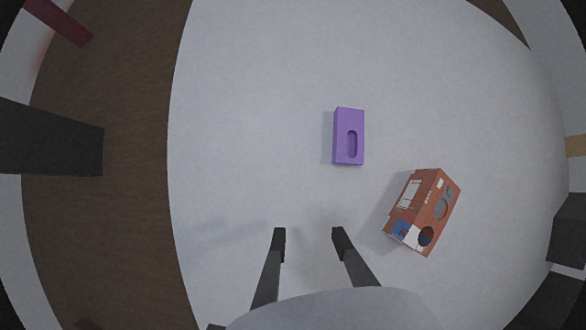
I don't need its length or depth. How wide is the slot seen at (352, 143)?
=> Approximately 0.5 in.
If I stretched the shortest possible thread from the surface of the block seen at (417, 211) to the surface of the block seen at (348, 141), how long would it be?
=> Approximately 2.9 in.
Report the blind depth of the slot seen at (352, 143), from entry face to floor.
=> Approximately 0.4 in.
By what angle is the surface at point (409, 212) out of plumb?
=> Approximately 0 degrees.
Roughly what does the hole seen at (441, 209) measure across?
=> Approximately 1.0 in.
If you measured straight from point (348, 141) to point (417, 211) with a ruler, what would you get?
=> Approximately 4.5 in.
